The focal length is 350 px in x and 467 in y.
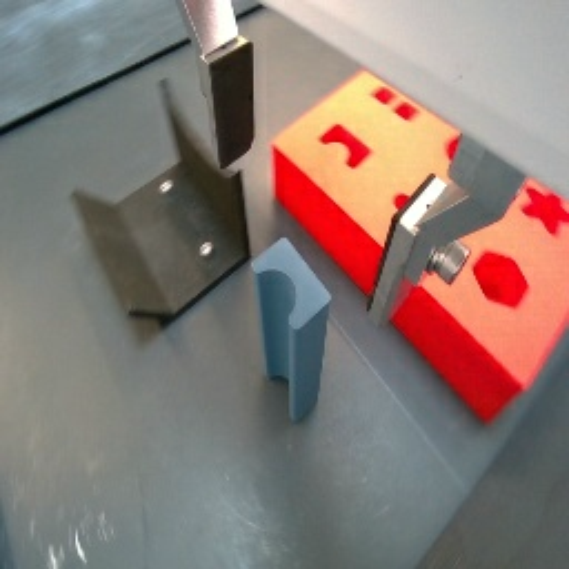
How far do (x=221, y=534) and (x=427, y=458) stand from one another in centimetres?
14.0

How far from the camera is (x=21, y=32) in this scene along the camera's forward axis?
0.40 meters

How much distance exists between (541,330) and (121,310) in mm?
304

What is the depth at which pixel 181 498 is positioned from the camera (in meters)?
0.23

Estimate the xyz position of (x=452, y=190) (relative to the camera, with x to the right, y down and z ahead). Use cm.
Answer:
(4.9, -2.0, 9.7)

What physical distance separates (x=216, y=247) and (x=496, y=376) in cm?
22.1

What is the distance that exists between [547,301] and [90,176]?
0.41 m

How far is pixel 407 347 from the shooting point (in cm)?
26.7

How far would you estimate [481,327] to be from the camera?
21.7 cm

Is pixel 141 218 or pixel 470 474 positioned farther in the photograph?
pixel 141 218

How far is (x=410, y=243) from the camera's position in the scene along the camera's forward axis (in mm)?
103

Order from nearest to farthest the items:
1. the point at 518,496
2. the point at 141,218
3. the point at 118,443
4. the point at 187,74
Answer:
1. the point at 518,496
2. the point at 118,443
3. the point at 141,218
4. the point at 187,74

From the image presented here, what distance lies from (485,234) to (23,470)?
34.6 centimetres

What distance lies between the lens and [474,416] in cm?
24.2

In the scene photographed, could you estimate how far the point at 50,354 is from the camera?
10.72 inches

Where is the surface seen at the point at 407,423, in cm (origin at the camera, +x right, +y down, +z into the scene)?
(9.1, 7.2, 24.2)

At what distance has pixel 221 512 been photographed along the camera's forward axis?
221 mm

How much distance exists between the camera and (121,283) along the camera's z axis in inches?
10.14

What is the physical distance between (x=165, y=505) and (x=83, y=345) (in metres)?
0.12

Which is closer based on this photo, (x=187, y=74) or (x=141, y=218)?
(x=141, y=218)

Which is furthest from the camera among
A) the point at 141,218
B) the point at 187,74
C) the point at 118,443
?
the point at 187,74

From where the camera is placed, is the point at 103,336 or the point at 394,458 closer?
the point at 394,458

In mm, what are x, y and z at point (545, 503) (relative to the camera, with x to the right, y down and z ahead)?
(146, 88, 188)
